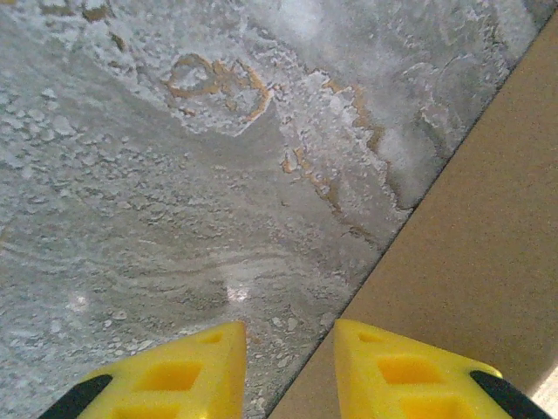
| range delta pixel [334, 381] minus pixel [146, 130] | 3.5 cm. |
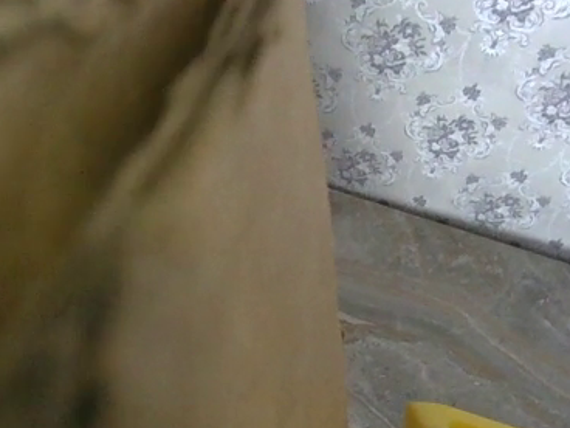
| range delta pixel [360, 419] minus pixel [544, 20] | 8.7 cm. |
